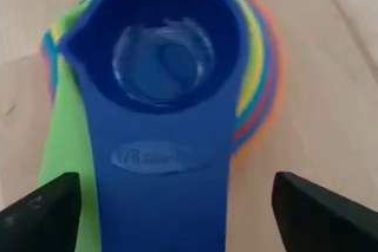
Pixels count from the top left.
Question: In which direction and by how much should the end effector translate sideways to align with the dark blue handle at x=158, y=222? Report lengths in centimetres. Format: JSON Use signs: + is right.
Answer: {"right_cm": -0.6}

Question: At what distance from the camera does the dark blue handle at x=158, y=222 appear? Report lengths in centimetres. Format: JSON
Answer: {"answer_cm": 11.1}

